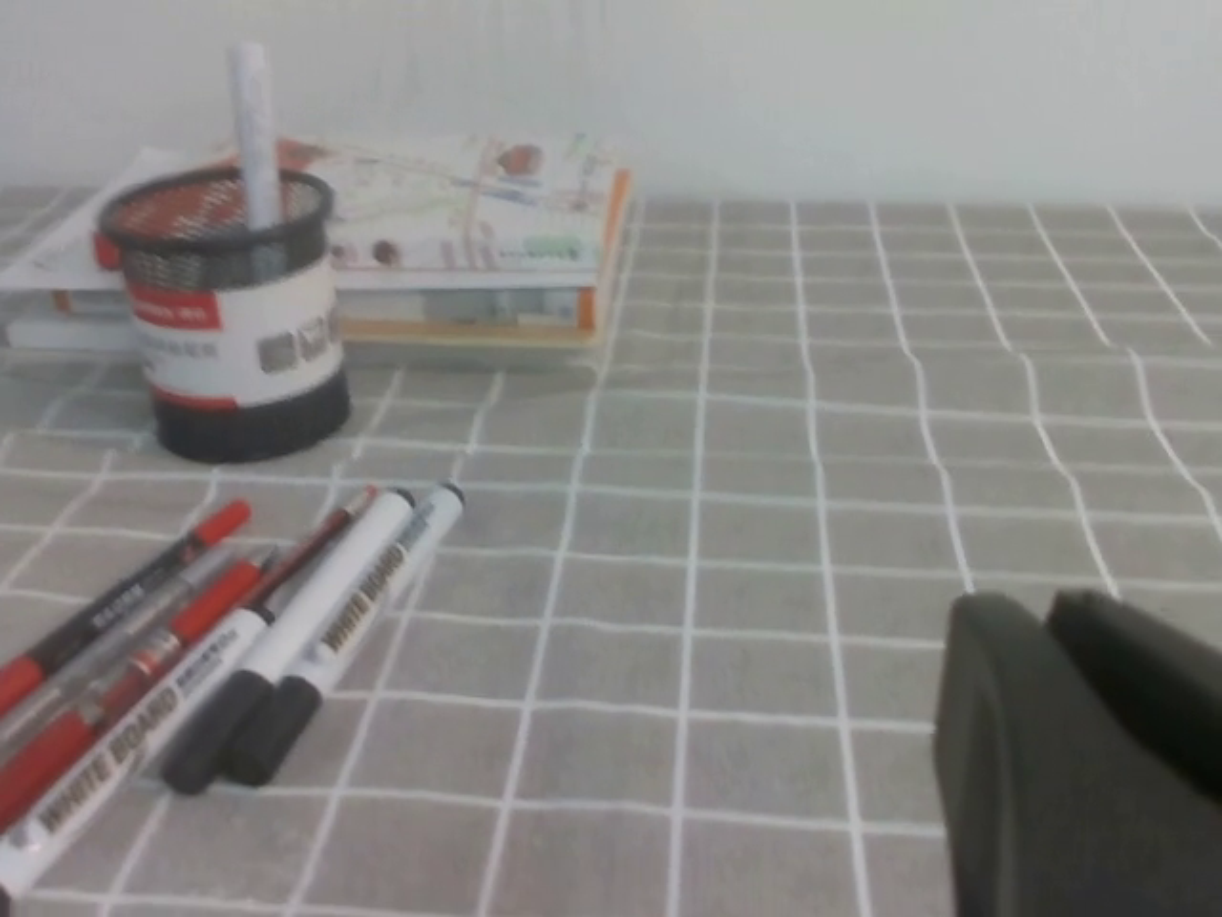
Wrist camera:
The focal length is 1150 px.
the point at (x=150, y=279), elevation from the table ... 8 cm
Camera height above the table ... 25 cm
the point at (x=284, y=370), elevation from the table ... 4 cm
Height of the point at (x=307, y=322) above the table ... 5 cm
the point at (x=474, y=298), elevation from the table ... 3 cm
